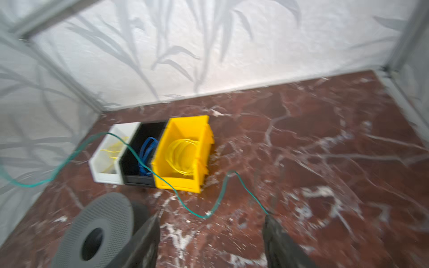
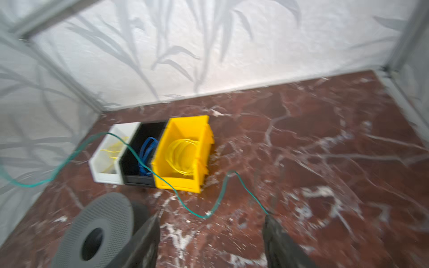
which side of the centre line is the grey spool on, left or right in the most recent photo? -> left
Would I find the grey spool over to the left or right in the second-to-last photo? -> left
